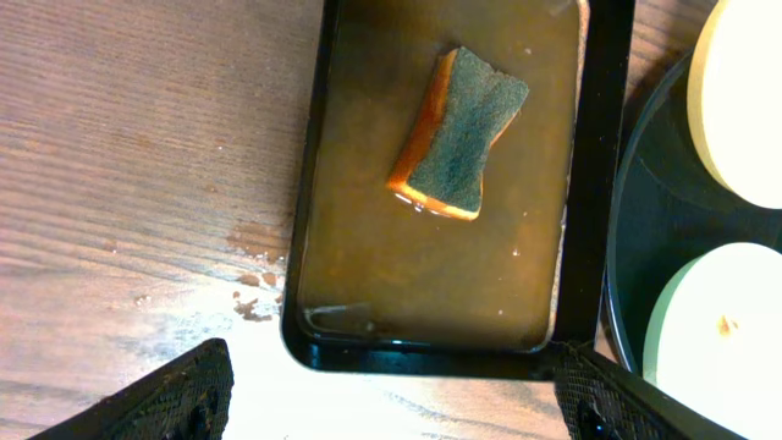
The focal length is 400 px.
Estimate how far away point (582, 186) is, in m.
0.264
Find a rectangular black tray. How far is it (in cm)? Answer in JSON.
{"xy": [312, 208], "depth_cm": 23.8}
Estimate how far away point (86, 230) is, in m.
0.215
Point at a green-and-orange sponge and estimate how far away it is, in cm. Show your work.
Pixel: (458, 131)
Opposite edges: (427, 209), (489, 65)
Apparent size = √((489 - 427)² + (209 - 65)²) = 157 px
Actual size ≈ 9.2 cm
Distance = focal length × actual size / apparent size = 400 × 9.2 / 157 = 23.4 cm
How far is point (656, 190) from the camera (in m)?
0.293
